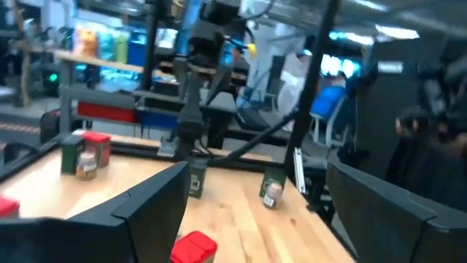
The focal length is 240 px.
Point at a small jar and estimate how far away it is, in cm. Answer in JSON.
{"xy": [86, 167], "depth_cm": 55.1}
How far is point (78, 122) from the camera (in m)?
2.46
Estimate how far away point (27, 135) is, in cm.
261.2
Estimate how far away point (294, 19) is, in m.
3.96
